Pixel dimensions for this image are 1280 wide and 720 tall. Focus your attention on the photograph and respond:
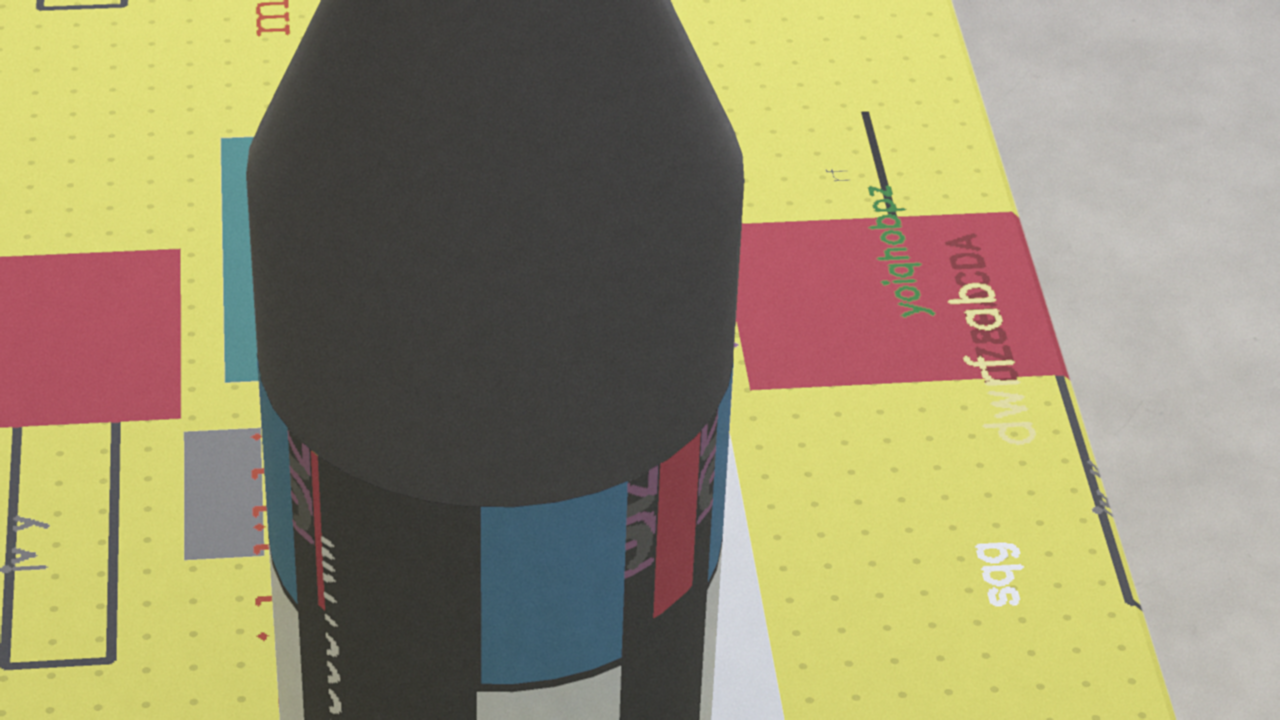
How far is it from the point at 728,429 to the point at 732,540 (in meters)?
0.180

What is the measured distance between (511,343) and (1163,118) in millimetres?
1516

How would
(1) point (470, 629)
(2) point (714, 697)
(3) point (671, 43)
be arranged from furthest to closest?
(2) point (714, 697)
(1) point (470, 629)
(3) point (671, 43)

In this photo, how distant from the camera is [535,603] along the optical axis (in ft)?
1.665

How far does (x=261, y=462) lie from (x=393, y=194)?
0.858ft

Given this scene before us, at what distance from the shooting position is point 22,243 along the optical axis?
77.4cm

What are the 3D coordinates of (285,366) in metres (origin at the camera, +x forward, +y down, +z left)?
(0.497, 0.001, 0.054)

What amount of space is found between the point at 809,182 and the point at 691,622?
0.281 metres

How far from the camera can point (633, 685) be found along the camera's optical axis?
530 millimetres

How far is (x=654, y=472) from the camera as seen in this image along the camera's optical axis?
1.645ft

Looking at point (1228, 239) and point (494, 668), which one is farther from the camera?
point (1228, 239)

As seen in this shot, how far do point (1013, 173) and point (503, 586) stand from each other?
1423mm

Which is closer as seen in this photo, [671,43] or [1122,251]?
[671,43]

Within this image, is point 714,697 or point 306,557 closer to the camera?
point 306,557

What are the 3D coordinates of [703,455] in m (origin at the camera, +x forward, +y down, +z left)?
(0.512, 0.015, -0.010)

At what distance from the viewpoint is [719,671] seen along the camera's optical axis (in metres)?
0.675

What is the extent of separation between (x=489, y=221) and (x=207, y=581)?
0.806ft

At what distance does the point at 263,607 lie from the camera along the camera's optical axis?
26.99 inches

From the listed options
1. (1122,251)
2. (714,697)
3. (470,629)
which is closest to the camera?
(470,629)

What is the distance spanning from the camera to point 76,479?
71.3 cm

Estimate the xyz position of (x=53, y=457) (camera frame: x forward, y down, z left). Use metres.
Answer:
(0.719, 0.021, 0.129)

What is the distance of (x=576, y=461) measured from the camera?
1.608ft

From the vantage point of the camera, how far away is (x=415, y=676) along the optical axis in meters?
0.520
